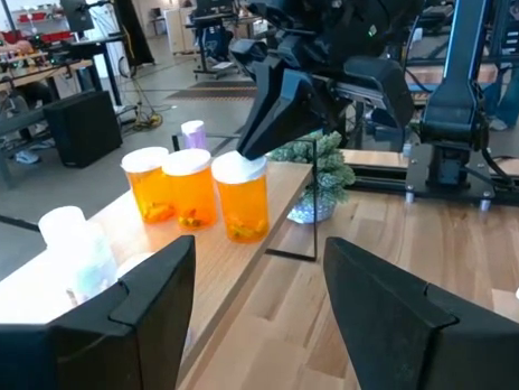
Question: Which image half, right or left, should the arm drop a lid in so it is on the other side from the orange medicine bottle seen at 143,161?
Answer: right

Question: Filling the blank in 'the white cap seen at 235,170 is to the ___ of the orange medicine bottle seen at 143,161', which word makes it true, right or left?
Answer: right

